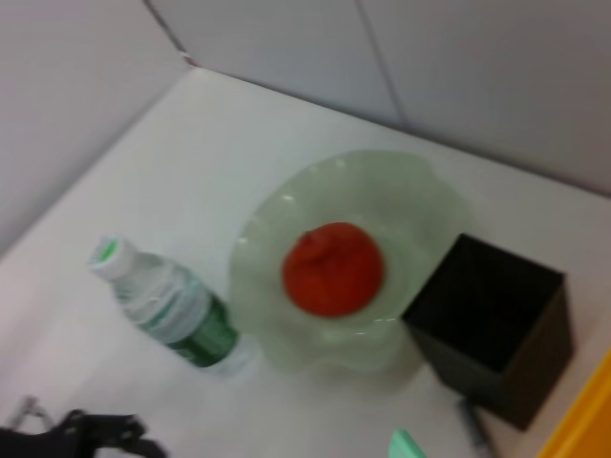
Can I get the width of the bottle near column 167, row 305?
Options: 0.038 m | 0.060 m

0.060 m

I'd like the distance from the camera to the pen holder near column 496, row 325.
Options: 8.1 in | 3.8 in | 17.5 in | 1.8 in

17.5 in

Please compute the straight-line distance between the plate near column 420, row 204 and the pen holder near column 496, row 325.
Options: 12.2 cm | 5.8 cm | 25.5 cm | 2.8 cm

12.2 cm

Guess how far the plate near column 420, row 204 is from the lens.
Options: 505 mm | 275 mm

505 mm

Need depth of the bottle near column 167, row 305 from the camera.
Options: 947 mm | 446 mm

446 mm

